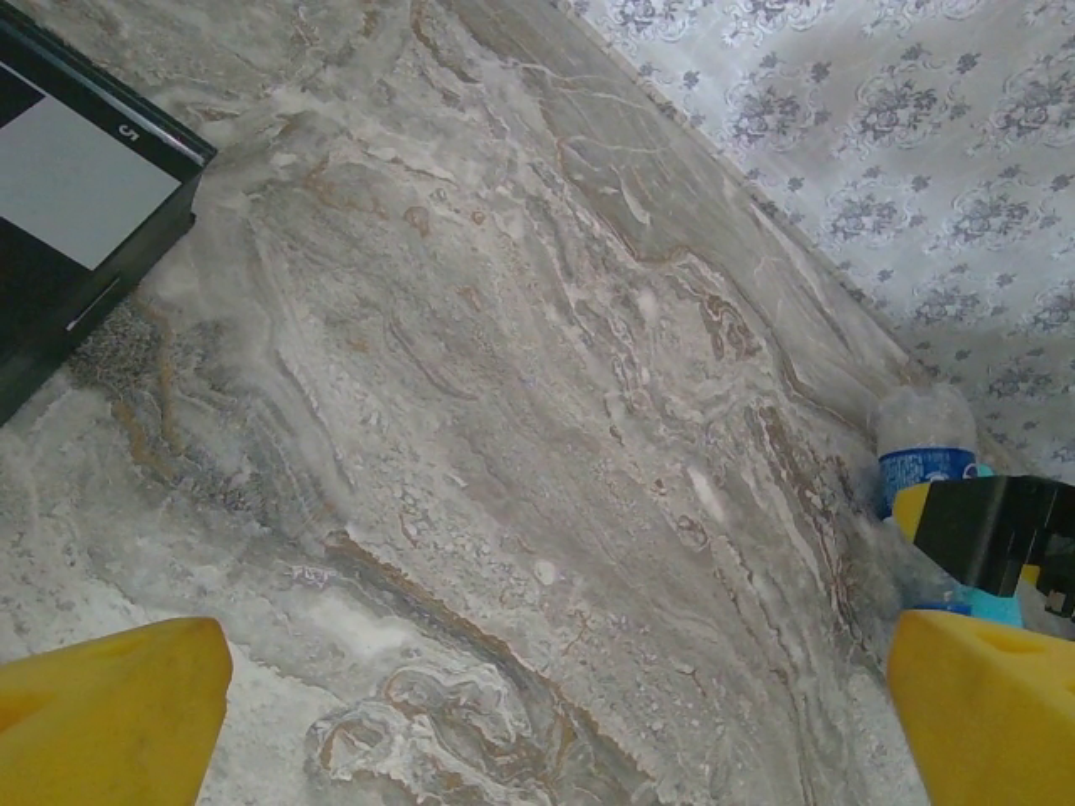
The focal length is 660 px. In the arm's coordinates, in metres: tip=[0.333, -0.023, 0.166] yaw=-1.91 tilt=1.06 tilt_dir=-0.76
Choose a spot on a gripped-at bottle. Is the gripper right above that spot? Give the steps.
Gripped-at bottle: at (924, 440)
Where the gripper would land: (271, 697)
Gap right in the image ≈ 0.349 m
Gap up in the image ≈ 0.154 m
Image right, in the arm's axes = (cos(yaw), sin(yaw)) = (cos(-1.91), sin(-1.91)) = (-0.333, -0.943)
Image up, in the arm's axes = (-sin(yaw), cos(yaw)) = (0.943, -0.333)
Move = gap right × image right + gap up × image up = 0.349 × (-0.333, -0.943) + 0.154 × (0.943, -0.333) = (0.029, -0.380) m
New position = tip + move = (0.333, -0.023) + (0.029, -0.380) = (0.362, -0.403) m
Distance to move = √(0.029² + (-0.380)²) = 0.381 m
Lined up (within 0.02 m)? 0.381 ≥ 0.02, so no
